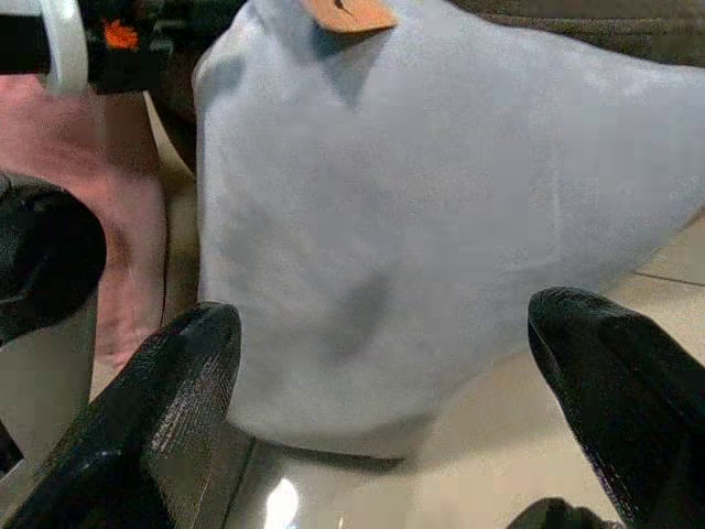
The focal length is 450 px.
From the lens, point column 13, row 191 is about 26.6 centimetres away.
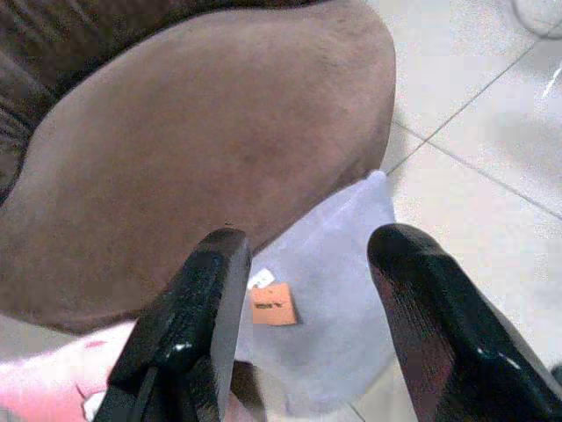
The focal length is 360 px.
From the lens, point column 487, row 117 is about 88.5 centimetres away.
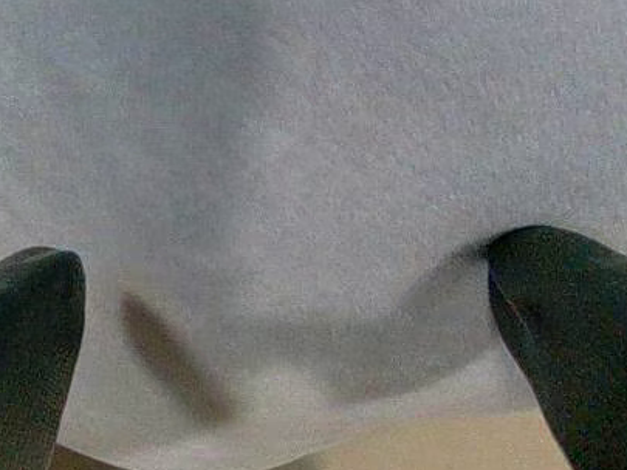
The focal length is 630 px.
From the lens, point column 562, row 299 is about 8.7 centimetres away.
